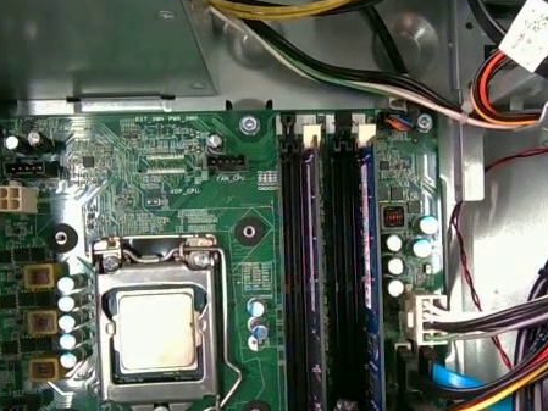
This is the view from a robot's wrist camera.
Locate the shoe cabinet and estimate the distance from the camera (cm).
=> I can't see the shoe cabinet here.
